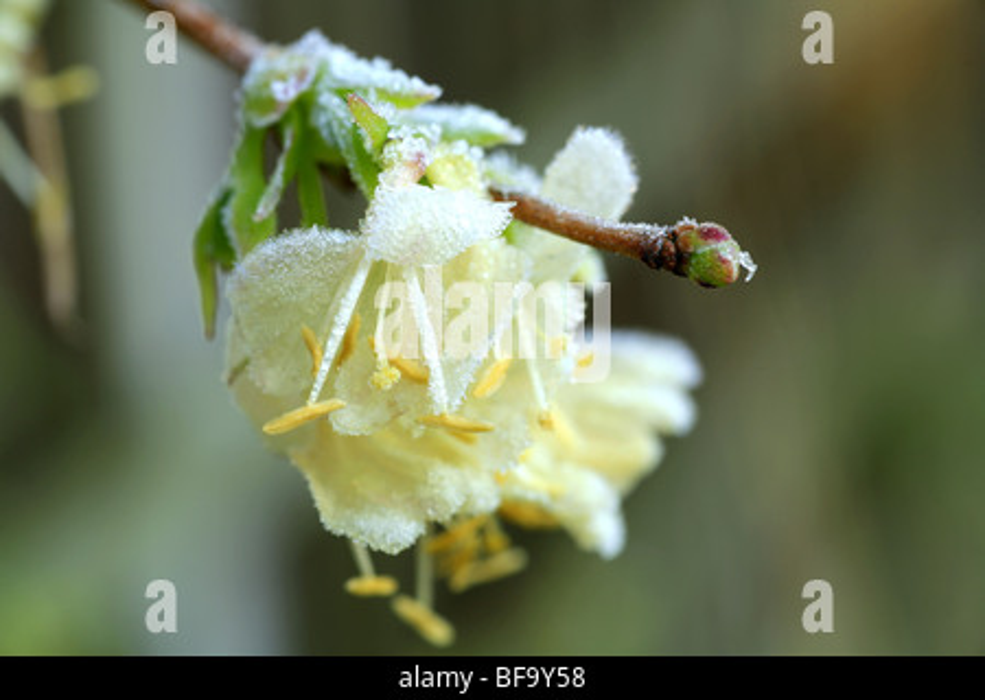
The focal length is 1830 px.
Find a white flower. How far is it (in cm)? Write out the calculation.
Location: (605, 442)
Endpoints: (541, 526), (679, 342)
Size in the image = sqrt((679 - 541)^2 + (526 - 342)^2) = 230 px
Real size: about 1.2 cm
Depth = focal length * real size / size in the image = 1830 * 1.2 / 230 = 9.5 cm
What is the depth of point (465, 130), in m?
0.075
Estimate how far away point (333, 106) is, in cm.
7.6
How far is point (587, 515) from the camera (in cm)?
8.6
